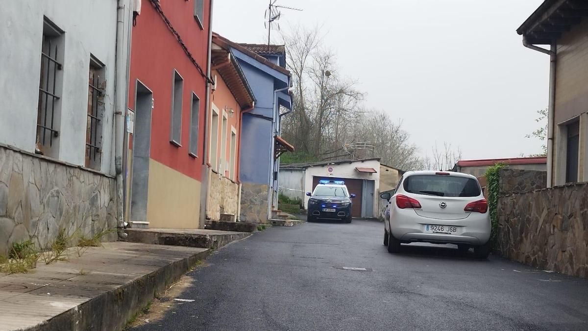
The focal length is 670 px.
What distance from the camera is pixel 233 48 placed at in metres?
26.3

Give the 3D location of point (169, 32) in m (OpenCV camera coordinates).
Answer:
(-2.30, -2.47, 12.45)

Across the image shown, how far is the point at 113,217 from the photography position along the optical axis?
9.10 meters

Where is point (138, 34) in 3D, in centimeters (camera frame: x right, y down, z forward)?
(-236, -199, 1020)

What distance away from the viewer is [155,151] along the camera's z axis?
11758 millimetres

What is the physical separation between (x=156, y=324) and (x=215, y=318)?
0.51 metres

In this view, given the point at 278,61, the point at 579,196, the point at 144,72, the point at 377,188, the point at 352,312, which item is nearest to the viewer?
the point at 352,312

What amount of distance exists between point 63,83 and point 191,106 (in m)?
7.57

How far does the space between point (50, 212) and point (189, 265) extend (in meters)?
1.73

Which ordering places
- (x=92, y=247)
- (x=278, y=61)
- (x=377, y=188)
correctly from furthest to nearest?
(x=377, y=188) > (x=278, y=61) > (x=92, y=247)

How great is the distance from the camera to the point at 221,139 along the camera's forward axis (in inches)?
835

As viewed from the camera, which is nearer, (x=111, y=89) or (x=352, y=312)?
(x=352, y=312)

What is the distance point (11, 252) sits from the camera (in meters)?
5.89

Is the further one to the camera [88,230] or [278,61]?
[278,61]

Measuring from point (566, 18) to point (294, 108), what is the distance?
38.5 meters

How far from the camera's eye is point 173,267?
6.70 metres

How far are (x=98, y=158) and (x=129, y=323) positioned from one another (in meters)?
4.56

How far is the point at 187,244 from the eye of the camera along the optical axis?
960 cm

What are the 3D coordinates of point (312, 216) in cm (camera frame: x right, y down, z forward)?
(85, 236, 3111)

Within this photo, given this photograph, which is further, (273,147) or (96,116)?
(273,147)

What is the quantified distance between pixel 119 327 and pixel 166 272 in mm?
1826

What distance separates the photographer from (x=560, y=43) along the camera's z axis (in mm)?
14797

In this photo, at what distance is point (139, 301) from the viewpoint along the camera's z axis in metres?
5.10
